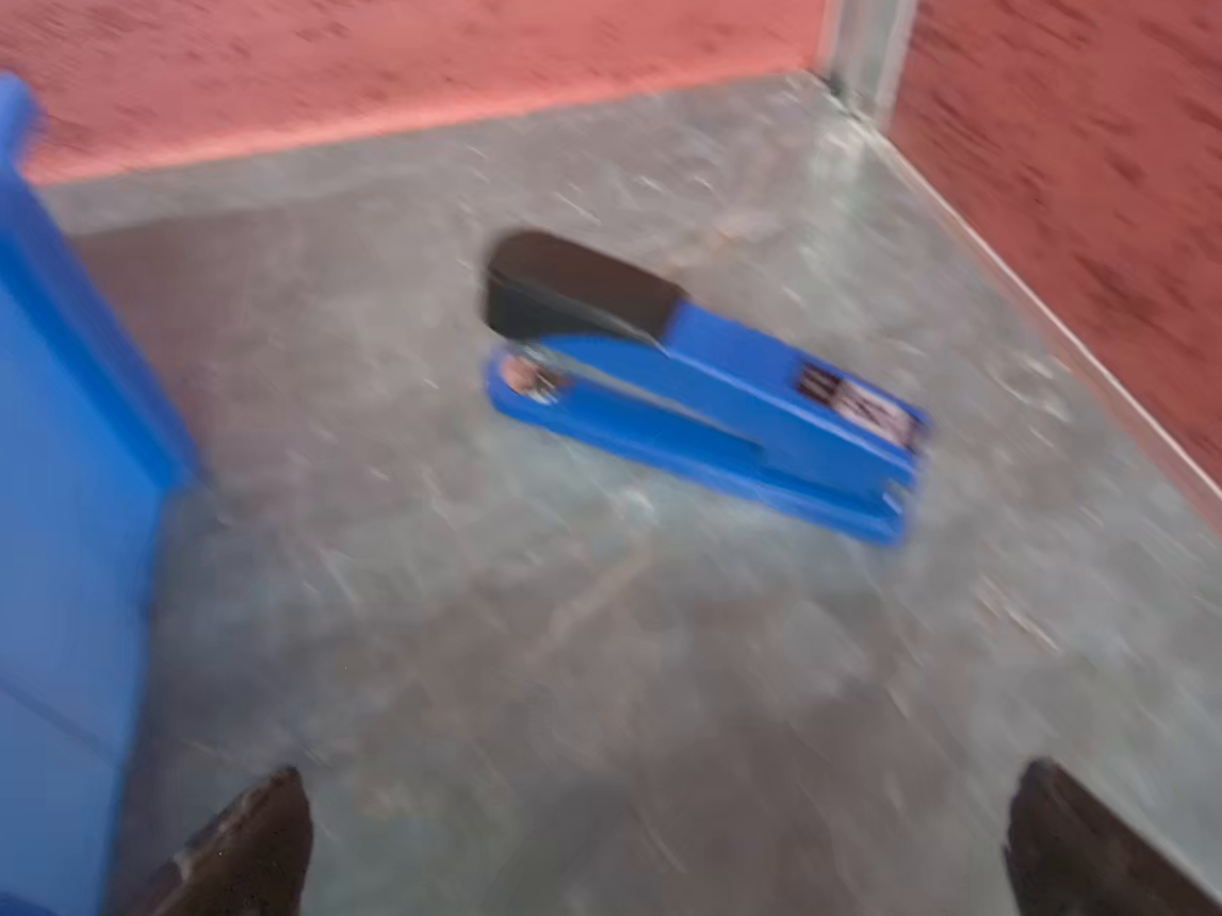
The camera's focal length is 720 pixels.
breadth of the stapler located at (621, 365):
0.052 meters
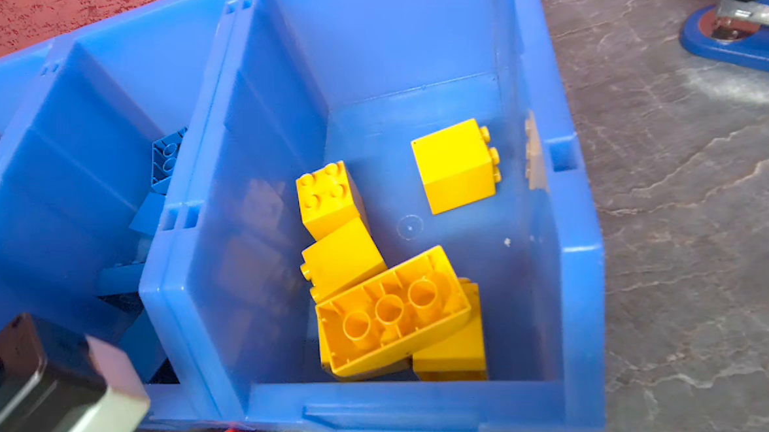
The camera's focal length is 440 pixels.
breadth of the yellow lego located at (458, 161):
0.043 meters
